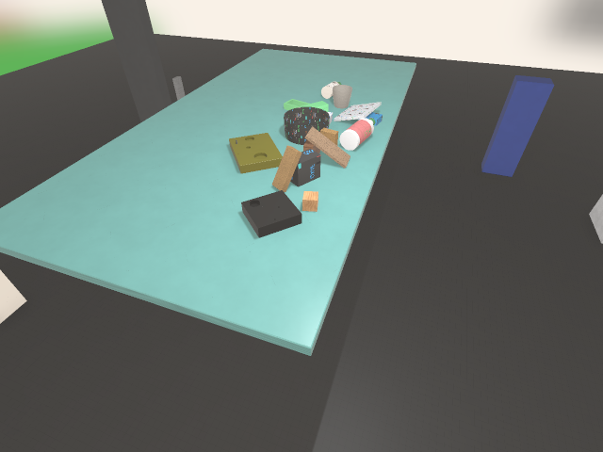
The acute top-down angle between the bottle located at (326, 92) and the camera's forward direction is 34 degrees.
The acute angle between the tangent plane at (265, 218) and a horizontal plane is 0 degrees.
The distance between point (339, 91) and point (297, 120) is 24 cm.
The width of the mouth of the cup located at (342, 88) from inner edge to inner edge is 8 cm.
